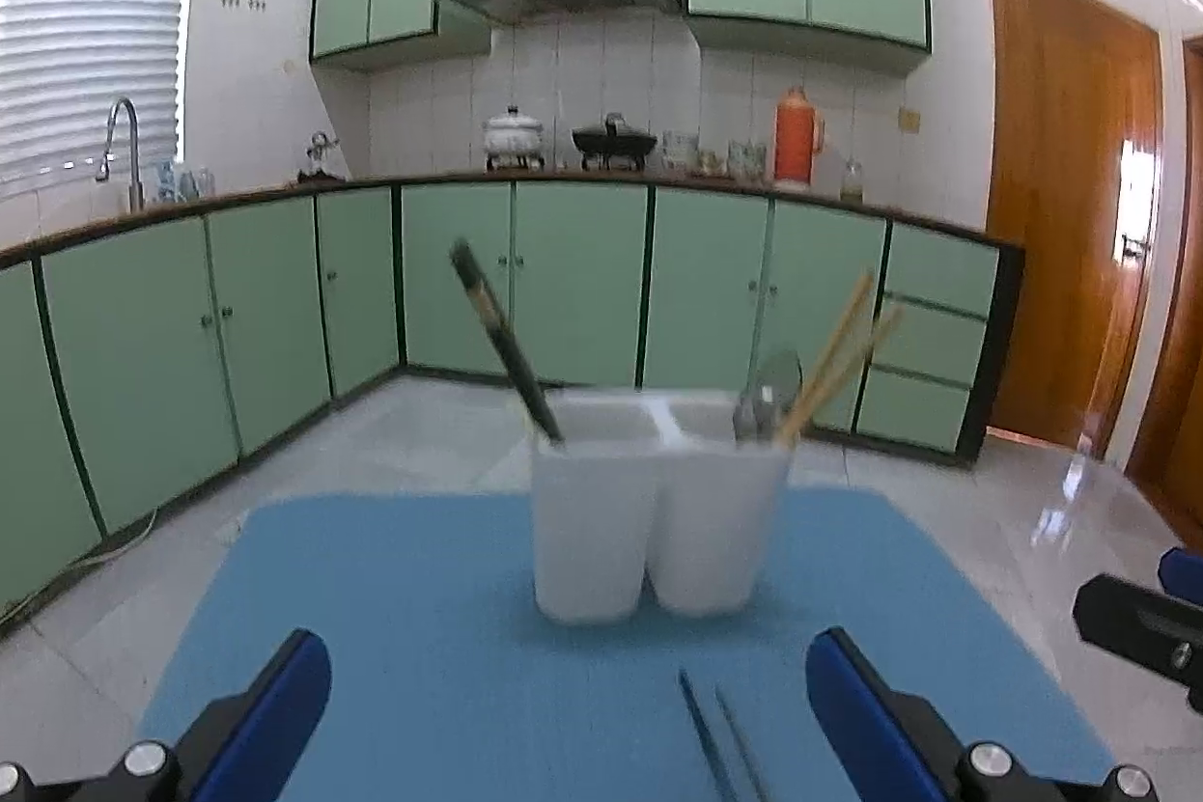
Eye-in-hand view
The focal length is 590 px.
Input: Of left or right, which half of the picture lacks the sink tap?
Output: right
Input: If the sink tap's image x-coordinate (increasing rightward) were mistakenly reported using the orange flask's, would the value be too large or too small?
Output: too large
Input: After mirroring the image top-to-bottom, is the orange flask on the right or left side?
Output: right
